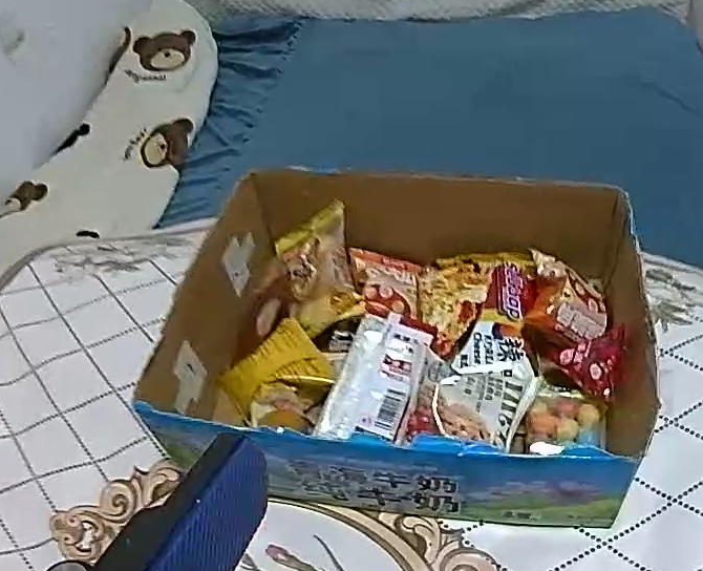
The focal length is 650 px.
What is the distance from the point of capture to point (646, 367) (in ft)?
1.35

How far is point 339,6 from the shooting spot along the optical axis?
1983 mm

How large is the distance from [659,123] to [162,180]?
1.20 m

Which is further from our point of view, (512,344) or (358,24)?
(358,24)

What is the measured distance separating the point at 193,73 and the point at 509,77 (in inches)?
35.12

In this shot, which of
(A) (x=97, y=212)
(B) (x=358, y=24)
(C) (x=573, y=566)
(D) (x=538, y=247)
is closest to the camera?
(C) (x=573, y=566)

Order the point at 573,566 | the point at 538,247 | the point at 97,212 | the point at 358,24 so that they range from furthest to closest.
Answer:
1. the point at 358,24
2. the point at 97,212
3. the point at 538,247
4. the point at 573,566

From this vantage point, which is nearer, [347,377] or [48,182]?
[347,377]

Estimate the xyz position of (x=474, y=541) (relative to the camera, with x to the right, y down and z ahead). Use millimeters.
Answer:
(85, 195, 458)

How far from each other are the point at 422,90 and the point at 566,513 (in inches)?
55.73

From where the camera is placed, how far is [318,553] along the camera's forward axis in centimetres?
47.1

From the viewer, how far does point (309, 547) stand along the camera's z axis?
1.562 feet

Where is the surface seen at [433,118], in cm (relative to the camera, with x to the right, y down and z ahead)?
(19.5, -41.4, 155.8)

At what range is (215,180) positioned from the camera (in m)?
1.52

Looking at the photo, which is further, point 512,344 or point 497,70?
point 497,70

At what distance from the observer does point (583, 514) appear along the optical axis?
0.42 m

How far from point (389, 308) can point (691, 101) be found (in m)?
1.25

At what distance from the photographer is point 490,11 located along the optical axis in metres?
1.94

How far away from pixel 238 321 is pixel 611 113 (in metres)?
1.19

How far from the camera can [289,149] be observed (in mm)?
1569

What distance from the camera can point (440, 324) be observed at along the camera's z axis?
0.55 metres

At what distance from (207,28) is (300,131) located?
0.59 m

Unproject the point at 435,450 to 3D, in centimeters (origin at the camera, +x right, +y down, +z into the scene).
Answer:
(4.9, 10.2, 38.7)
